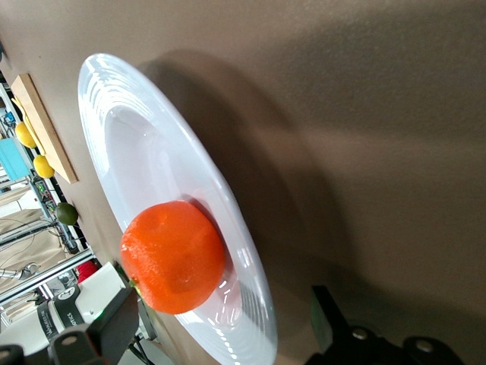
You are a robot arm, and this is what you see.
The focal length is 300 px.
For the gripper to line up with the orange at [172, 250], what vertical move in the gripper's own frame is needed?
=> 2.0 cm up.
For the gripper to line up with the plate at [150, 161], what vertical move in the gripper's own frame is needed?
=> 6.9 cm up.
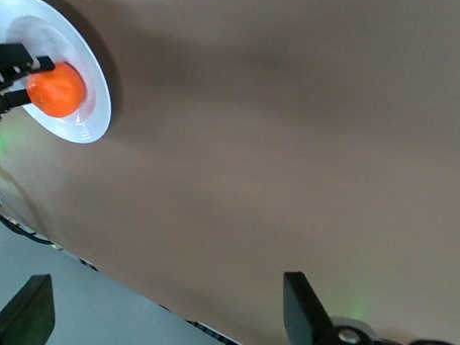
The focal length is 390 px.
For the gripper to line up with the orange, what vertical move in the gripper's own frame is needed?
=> 7.7 cm up.
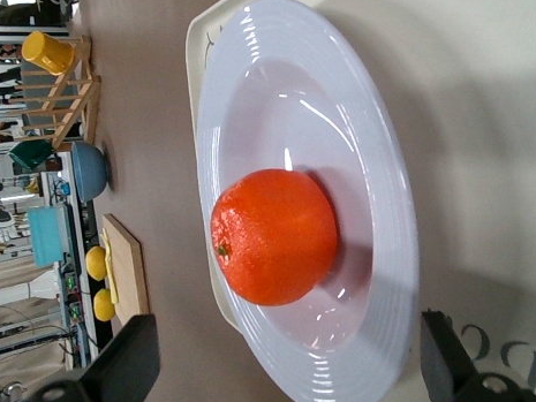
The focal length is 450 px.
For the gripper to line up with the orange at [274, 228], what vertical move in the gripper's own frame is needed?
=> 1.7 cm up.
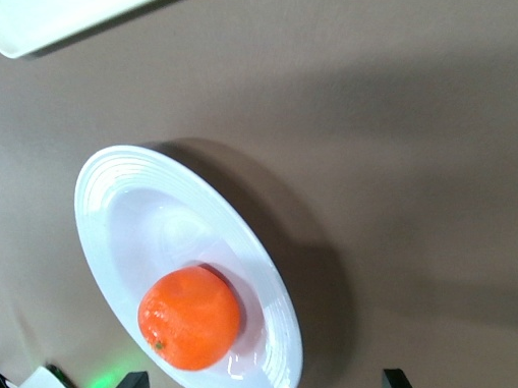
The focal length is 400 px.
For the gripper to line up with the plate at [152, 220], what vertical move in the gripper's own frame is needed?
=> 5.3 cm up.
